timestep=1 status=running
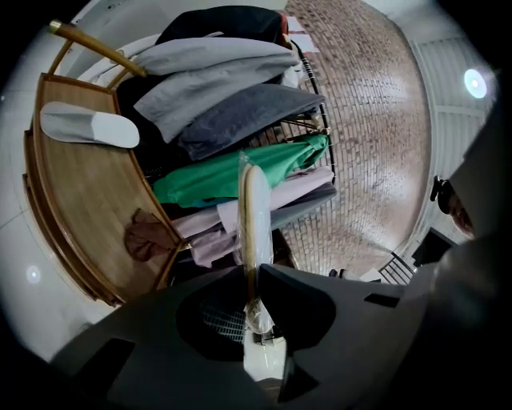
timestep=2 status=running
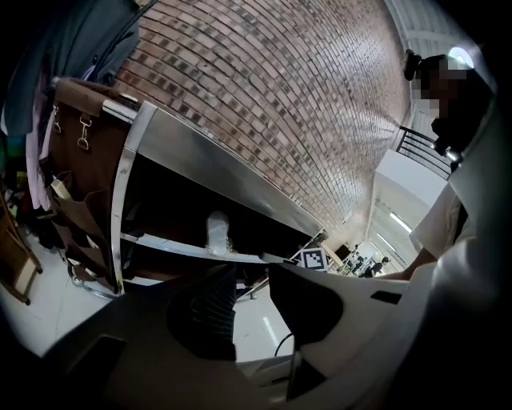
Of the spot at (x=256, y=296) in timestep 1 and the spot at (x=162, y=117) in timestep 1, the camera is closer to the spot at (x=256, y=296) in timestep 1.
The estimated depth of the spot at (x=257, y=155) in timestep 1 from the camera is 0.395 metres.
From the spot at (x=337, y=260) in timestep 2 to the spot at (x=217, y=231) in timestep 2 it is 3.033 metres.
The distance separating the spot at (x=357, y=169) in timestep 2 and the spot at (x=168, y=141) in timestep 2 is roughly 2.036 metres.
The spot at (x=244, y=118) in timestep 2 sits 0.608 metres from the camera.
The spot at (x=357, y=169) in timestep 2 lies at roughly 1.354 metres from the camera.
